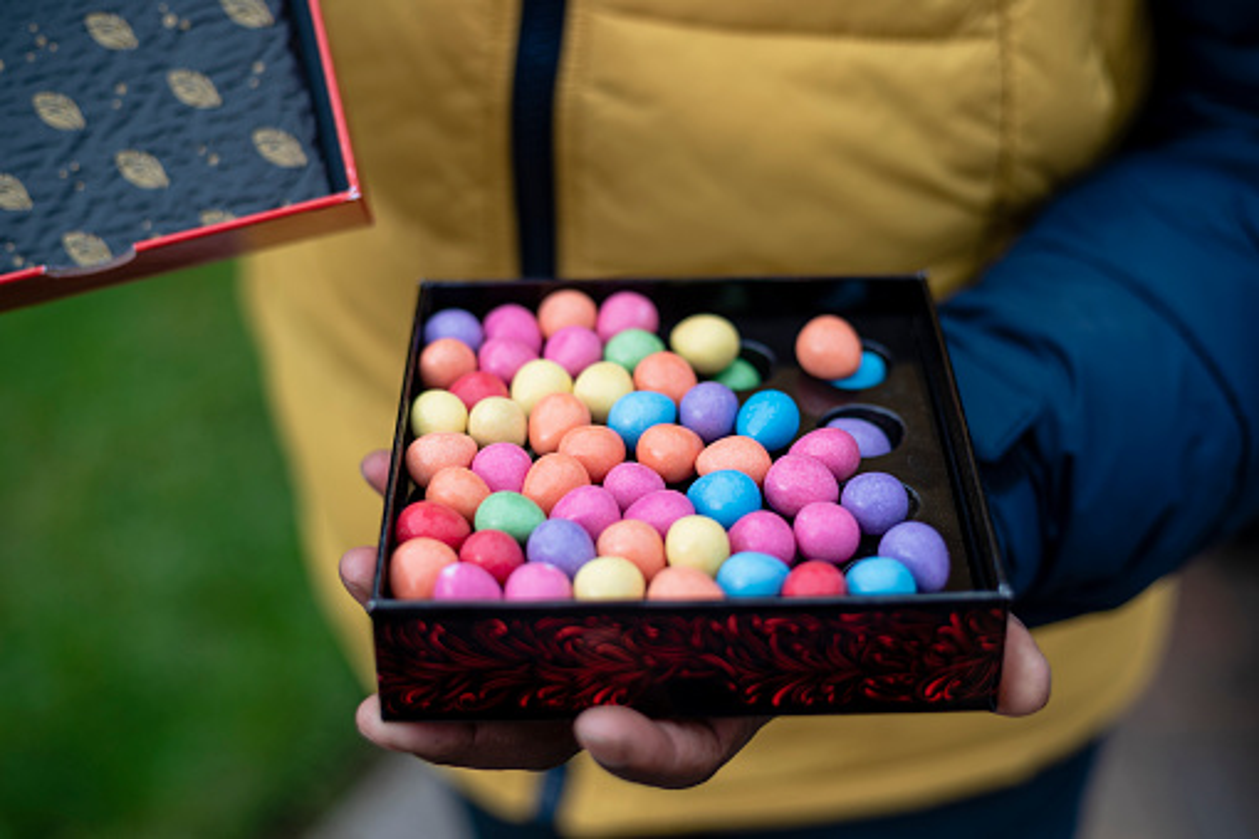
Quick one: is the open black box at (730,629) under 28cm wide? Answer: yep
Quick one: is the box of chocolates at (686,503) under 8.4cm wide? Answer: nope
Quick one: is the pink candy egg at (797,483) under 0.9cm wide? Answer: nope
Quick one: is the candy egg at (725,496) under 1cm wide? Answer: nope
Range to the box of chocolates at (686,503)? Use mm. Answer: 527mm
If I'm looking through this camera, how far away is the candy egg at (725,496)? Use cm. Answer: 52.6cm
